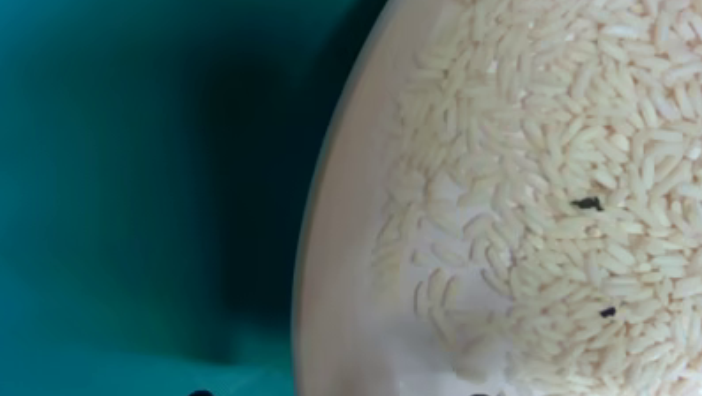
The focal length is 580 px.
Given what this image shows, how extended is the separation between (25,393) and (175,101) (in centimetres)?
6.4

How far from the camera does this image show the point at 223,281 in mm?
103

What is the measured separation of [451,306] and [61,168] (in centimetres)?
7.3

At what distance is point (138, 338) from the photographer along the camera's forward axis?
10.6 cm

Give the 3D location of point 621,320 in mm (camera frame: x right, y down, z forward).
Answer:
(50, 23, 106)

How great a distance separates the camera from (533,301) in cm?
10.4

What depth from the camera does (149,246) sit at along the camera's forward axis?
0.101 m

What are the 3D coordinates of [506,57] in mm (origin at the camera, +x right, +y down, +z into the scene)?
(25, -23, 94)

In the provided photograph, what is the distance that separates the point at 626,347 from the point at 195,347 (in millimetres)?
81

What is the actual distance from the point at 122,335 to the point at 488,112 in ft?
0.253

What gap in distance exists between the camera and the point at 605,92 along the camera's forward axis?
0.096m

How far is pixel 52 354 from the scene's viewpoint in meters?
0.106

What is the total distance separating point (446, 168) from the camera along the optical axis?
0.098 metres

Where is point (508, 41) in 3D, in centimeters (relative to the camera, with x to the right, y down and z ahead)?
(2.5, -2.5, 9.3)

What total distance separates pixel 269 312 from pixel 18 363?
1.94 inches

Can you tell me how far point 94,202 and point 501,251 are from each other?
0.072 meters

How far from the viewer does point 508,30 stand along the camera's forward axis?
0.093 meters

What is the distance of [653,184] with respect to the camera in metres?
0.101
